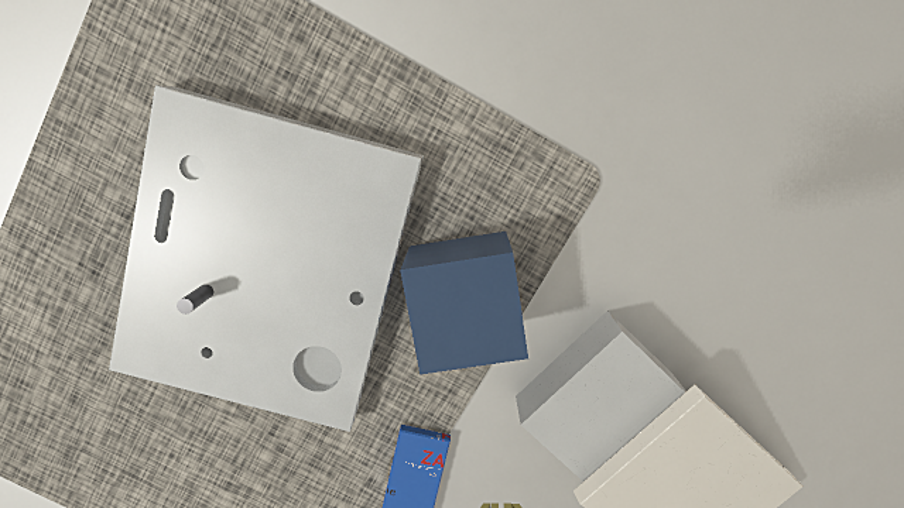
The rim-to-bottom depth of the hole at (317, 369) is 0.7 centimetres.
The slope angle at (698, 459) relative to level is 19°.
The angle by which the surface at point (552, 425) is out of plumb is 90°.
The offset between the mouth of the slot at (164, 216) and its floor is 0.7 centimetres.
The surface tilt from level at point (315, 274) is 0°.
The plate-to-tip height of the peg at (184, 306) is 2.4 centimetres.
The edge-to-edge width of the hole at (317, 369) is 2.4 centimetres.
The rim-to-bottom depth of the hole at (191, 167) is 0.3 centimetres.
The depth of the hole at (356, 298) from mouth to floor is 0.7 centimetres.
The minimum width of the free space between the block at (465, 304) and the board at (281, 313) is 0.5 centimetres.
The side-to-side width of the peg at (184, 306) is 0.7 centimetres.
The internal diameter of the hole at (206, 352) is 0.6 centimetres.
